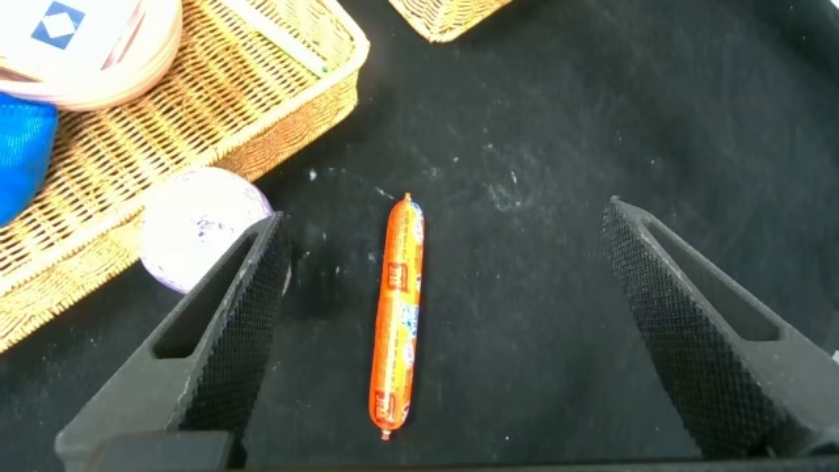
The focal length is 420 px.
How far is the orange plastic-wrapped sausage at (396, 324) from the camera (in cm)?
30.2
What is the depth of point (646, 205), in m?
0.411
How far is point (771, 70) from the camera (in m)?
0.503
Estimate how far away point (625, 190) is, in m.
0.409
